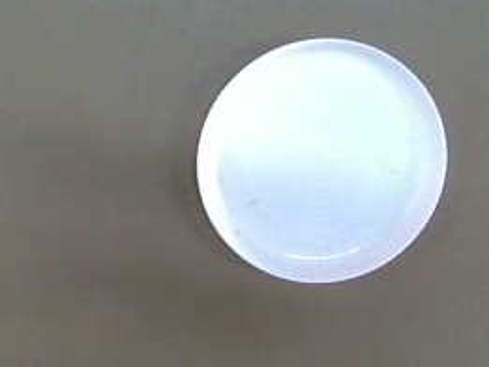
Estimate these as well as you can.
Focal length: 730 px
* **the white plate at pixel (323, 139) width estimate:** 187 millimeters
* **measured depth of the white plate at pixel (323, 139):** 553 millimeters
